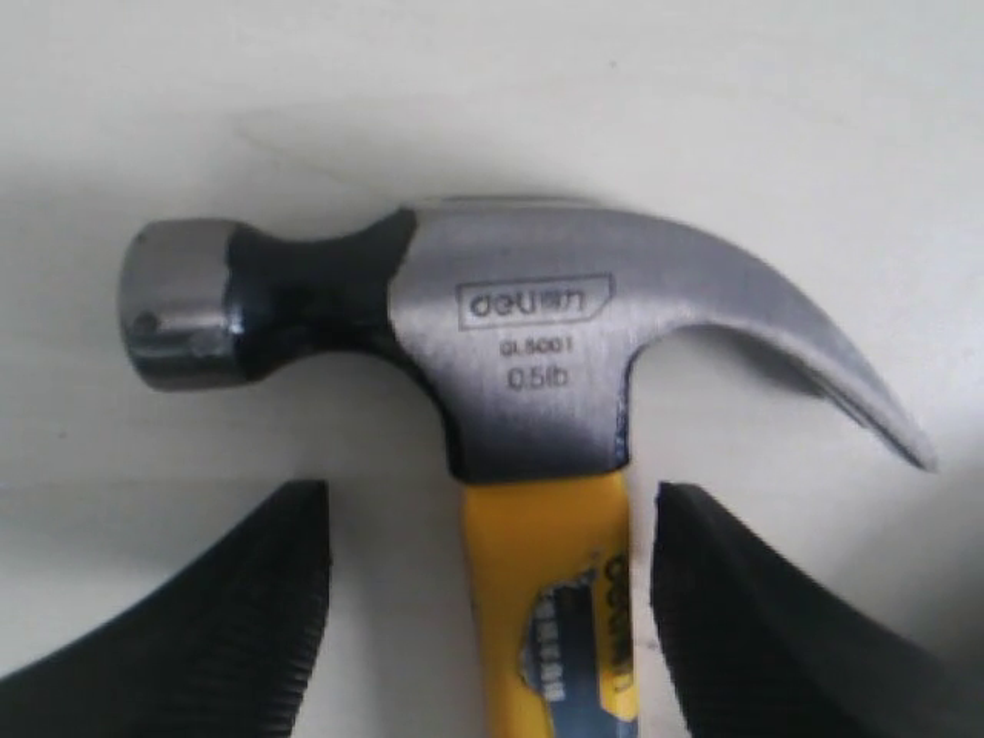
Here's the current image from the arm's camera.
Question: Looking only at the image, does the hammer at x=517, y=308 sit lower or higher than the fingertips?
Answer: Higher

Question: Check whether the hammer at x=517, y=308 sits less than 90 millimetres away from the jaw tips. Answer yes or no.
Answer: Yes

